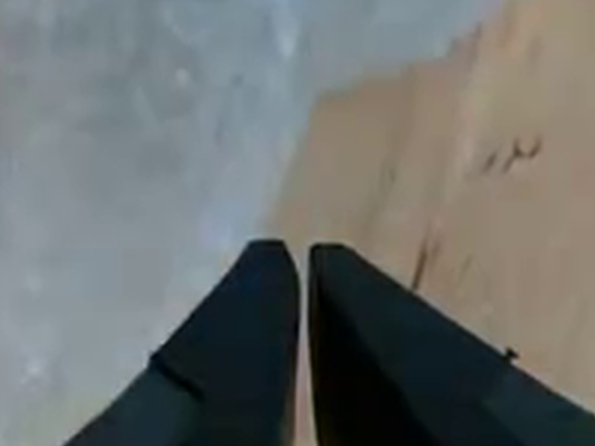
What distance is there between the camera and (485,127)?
0.225 meters

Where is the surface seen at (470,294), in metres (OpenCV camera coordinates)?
(0.036, 0.015, 0.209)

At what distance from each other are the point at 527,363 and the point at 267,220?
0.061 metres

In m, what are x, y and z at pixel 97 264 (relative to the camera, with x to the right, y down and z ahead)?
(-0.042, 0.009, 0.202)

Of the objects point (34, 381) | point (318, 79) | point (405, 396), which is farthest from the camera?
point (318, 79)

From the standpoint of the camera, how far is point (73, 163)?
8.23 inches

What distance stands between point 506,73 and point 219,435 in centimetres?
18.1

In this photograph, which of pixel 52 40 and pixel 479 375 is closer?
pixel 479 375

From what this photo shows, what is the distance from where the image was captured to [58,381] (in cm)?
19.1

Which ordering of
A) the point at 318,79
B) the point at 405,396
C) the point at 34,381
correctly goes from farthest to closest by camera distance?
the point at 318,79, the point at 34,381, the point at 405,396

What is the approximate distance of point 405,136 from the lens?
0.728 feet

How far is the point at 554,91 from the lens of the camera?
0.757ft

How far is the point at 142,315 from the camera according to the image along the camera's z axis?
0.199 metres

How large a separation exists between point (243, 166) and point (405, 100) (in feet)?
0.137

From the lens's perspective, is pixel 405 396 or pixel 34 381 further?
pixel 34 381

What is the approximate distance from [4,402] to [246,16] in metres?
0.103

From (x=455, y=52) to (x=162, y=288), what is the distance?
0.090 metres

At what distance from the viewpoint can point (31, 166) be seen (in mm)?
208

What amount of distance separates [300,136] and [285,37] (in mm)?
26

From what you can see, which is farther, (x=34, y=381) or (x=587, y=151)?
(x=587, y=151)

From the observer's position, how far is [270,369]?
75mm

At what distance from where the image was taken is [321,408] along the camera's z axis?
0.097m

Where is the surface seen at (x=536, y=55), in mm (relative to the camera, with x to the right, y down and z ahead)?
(57, -40, 234)
